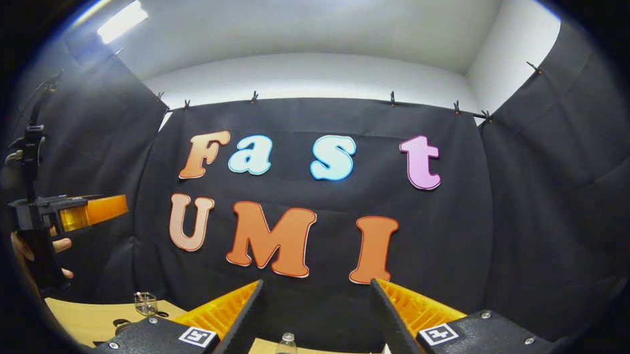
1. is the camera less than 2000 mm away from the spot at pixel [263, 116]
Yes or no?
yes
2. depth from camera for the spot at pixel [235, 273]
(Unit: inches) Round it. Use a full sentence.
From the lens, the spot at pixel [235, 273] is about 29 in away.
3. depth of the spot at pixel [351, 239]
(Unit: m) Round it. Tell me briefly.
The depth of the spot at pixel [351, 239] is 0.76 m.
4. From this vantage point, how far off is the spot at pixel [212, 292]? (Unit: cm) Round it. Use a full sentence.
The distance between the lens and the spot at pixel [212, 292] is 72 cm.
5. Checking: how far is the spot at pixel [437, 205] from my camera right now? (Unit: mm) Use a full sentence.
The distance between the lens and the spot at pixel [437, 205] is 763 mm.
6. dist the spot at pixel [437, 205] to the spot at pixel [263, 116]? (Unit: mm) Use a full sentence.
The real-world distance between the spot at pixel [437, 205] and the spot at pixel [263, 116] is approximately 936 mm.
